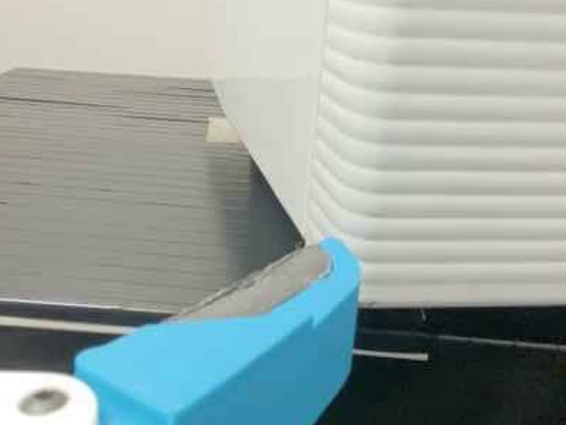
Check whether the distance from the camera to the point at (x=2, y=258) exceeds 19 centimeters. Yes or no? yes
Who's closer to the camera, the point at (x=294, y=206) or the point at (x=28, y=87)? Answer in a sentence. Comparing the point at (x=294, y=206) with the point at (x=28, y=87), the nearer to the camera is the point at (x=294, y=206).
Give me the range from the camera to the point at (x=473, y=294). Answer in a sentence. In camera coordinates, the point at (x=473, y=294) has a depth of 20.5 centimeters.
